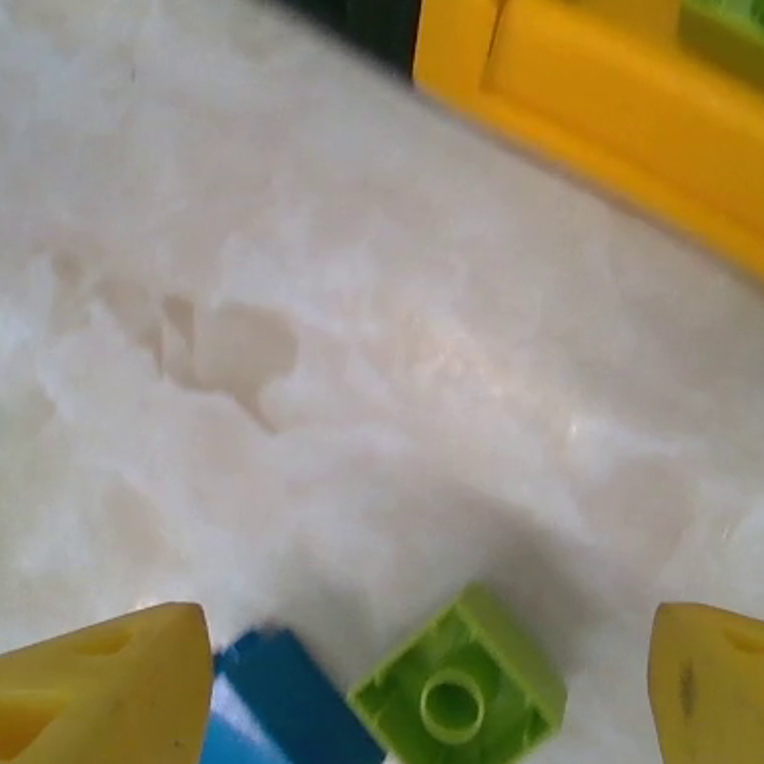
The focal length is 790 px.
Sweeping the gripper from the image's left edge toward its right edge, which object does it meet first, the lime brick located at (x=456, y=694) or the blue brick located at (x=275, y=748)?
The blue brick.
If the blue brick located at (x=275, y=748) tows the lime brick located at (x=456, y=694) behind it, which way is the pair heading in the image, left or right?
Left.
